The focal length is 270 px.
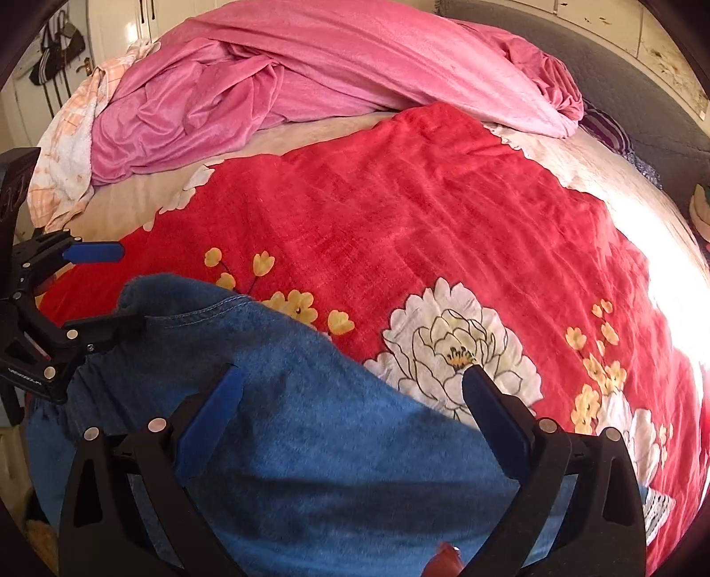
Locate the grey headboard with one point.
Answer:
[644, 102]

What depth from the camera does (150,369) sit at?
0.111m

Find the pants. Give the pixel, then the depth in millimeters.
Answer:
(311, 444), 102 millimeters

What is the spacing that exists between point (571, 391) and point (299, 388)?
0.568 ft

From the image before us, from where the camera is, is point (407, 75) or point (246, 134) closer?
point (246, 134)

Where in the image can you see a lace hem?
(657, 506)

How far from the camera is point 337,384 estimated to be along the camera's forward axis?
0.117 meters

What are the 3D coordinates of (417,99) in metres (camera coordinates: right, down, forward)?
(0.113, -0.338, 0.381)

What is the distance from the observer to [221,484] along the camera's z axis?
0.285 feet

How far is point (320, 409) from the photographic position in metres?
0.110

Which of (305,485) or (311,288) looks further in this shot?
(311,288)

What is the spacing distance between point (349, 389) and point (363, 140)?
29.6 centimetres

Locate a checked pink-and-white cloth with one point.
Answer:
(67, 147)

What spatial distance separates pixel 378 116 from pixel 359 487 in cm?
50.5

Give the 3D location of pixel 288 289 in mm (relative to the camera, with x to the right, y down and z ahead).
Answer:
(-41, -2, 170)

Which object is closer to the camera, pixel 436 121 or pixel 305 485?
pixel 305 485

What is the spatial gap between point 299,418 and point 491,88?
1.975 ft

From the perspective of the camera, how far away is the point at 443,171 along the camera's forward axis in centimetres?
28.6

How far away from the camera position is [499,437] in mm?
73

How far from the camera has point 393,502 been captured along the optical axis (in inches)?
3.65

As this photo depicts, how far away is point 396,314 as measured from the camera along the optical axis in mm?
161
